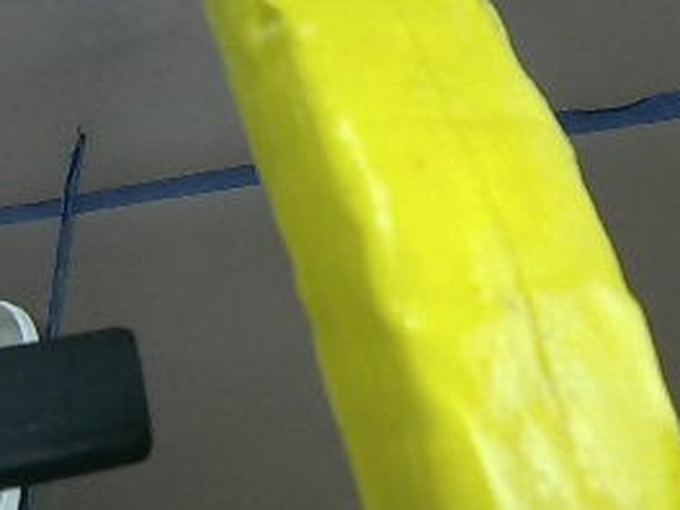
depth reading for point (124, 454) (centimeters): 27
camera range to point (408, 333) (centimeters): 12
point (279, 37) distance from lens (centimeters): 13
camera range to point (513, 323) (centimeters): 12
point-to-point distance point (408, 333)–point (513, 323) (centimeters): 1
